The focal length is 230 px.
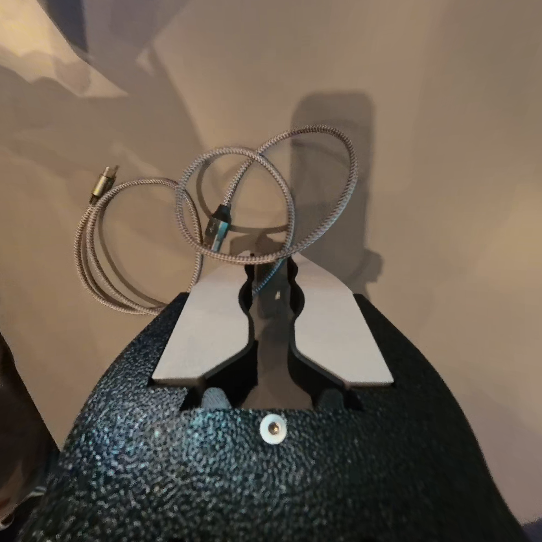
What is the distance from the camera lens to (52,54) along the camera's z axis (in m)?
0.163

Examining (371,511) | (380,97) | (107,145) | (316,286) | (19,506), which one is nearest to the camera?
(371,511)

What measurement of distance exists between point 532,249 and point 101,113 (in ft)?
0.951

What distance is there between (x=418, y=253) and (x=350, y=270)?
0.041 m

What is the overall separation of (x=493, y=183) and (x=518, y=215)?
2.3 centimetres

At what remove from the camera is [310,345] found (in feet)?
0.240

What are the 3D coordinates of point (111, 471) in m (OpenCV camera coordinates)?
(-0.030, 0.038, 0.044)

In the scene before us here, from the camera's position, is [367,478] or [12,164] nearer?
[367,478]

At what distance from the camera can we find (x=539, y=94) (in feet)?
0.401

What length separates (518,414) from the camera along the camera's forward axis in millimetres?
140

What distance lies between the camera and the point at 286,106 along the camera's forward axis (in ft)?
0.469

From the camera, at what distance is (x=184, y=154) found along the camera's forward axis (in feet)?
0.511

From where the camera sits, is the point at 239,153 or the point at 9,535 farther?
the point at 9,535

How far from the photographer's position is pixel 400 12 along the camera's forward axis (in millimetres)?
128

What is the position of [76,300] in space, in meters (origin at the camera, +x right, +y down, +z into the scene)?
(-0.154, 0.023, 0.181)

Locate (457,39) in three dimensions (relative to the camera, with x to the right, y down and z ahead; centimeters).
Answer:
(10.3, -12.8, 12.5)

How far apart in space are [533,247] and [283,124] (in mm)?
163

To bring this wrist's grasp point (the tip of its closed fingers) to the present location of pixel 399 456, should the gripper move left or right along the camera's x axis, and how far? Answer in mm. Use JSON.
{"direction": "right", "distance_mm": 26}

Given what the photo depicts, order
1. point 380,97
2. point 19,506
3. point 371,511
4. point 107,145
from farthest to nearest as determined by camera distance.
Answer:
point 19,506, point 107,145, point 380,97, point 371,511

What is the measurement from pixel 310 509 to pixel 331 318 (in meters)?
0.052

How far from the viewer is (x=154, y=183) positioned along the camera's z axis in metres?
0.159

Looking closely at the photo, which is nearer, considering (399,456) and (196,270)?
(399,456)

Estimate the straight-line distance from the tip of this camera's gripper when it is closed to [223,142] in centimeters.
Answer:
8.2

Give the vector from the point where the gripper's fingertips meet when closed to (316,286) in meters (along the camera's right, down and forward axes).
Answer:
(0.019, 0.016, -0.045)

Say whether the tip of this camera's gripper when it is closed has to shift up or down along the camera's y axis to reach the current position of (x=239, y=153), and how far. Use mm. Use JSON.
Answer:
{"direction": "up", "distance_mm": 65}

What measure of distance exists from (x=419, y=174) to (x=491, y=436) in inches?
6.69

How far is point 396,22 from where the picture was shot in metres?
0.129
